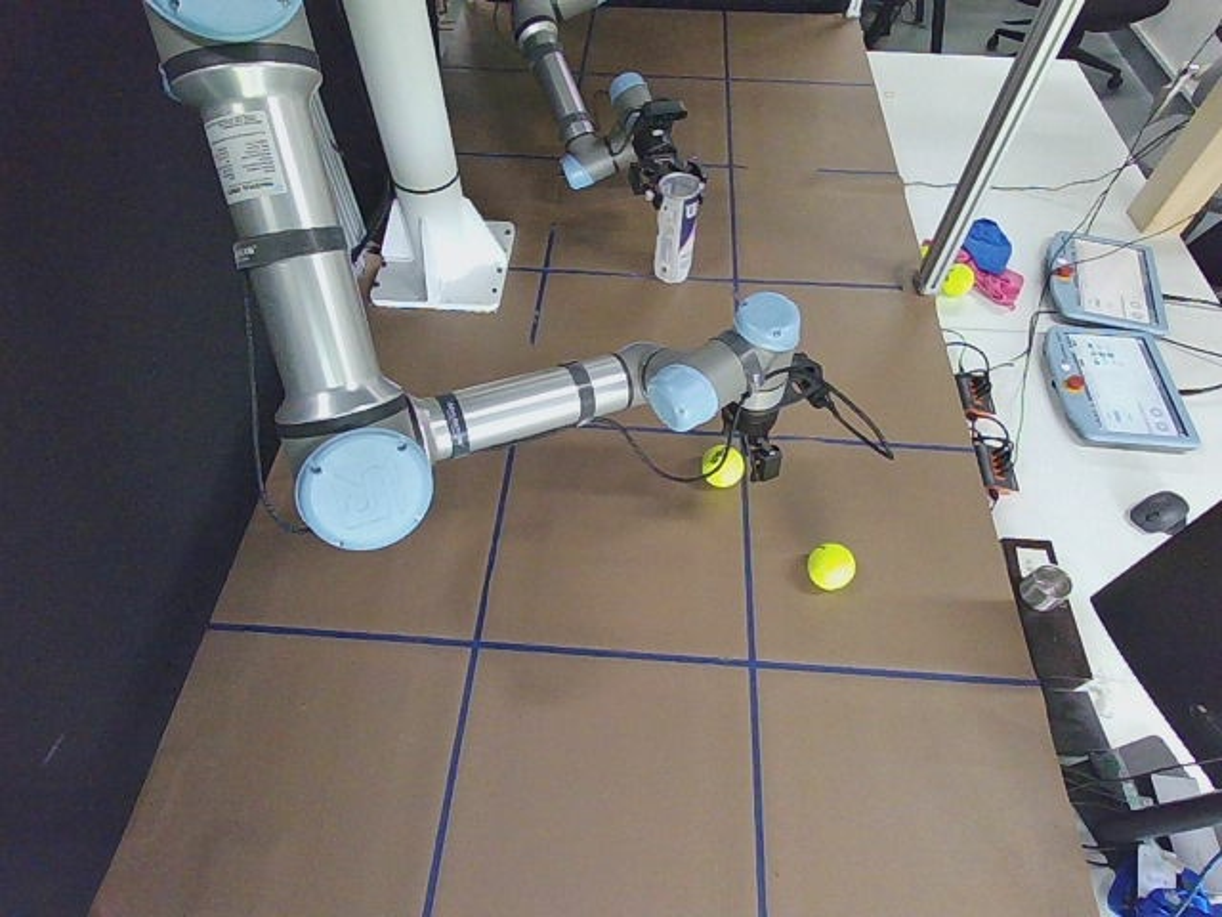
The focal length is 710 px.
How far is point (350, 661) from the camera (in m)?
1.006
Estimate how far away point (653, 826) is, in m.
0.888
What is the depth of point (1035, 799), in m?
0.907
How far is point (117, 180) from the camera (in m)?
0.876
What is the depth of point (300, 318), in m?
0.598
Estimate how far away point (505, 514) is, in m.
1.144
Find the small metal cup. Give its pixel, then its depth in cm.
(1049, 587), 108.4 cm
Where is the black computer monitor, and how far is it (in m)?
(1165, 614), 0.882 m
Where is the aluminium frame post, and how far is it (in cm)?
(1051, 33), 101.9 cm
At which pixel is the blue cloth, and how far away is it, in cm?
(990, 247), 164.8 cm
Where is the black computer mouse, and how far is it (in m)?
(1165, 512), 1.227 m
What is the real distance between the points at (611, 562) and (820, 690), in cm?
34.9
